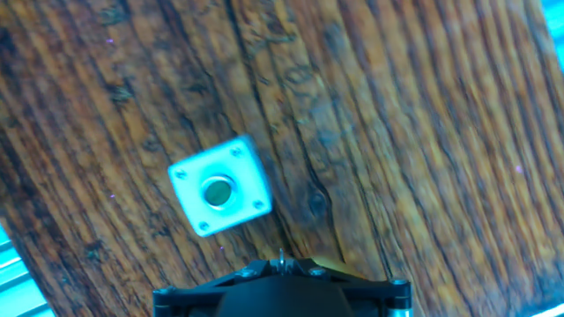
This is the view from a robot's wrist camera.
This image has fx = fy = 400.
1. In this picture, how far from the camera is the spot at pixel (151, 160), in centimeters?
42.4
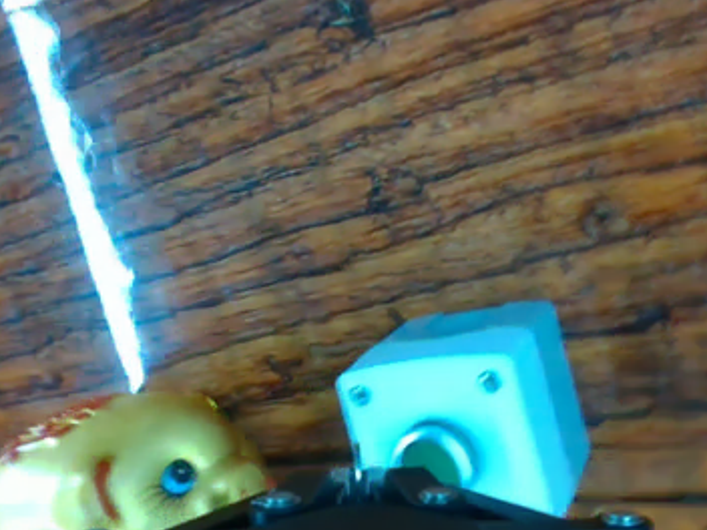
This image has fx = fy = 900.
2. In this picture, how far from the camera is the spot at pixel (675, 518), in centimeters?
38.0
